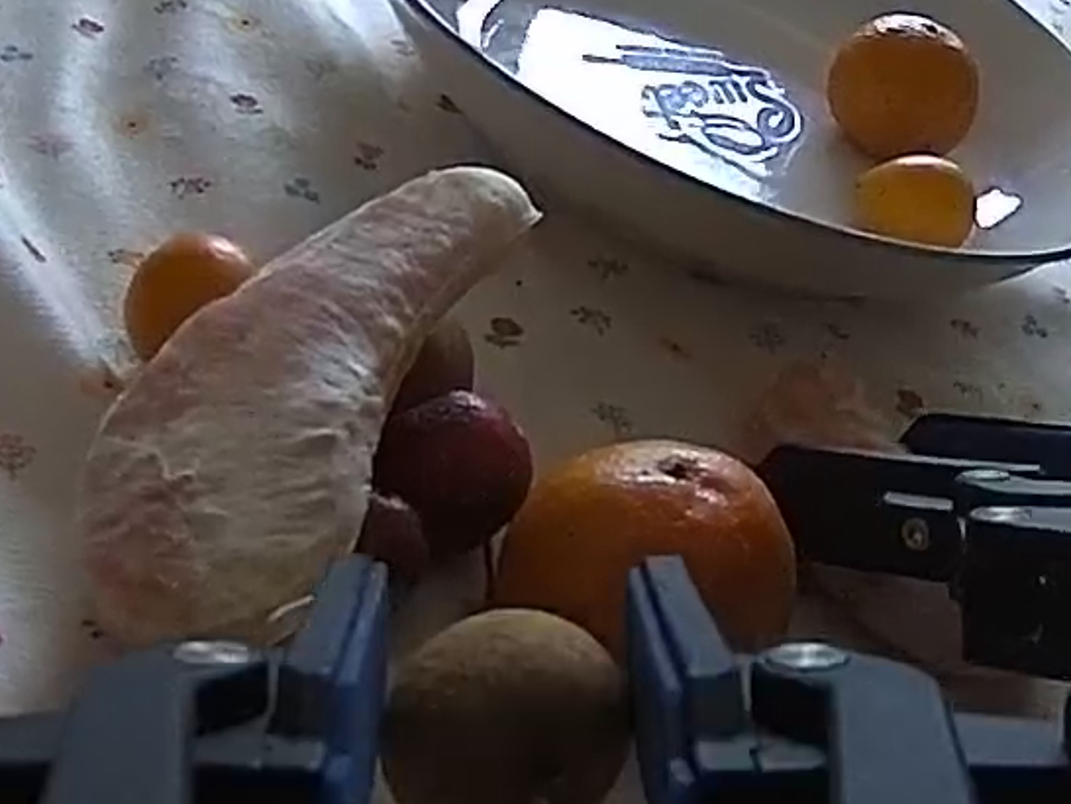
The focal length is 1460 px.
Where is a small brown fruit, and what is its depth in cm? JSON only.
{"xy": [503, 738], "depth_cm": 12.5}
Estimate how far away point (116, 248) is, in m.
0.260
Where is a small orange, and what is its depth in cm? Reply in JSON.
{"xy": [905, 75], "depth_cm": 35.5}
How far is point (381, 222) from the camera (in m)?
0.218
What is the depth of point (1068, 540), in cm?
16.0
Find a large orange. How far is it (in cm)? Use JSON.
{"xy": [611, 508], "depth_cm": 19.7}
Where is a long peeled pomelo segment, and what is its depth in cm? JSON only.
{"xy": [230, 463], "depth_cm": 18.3}
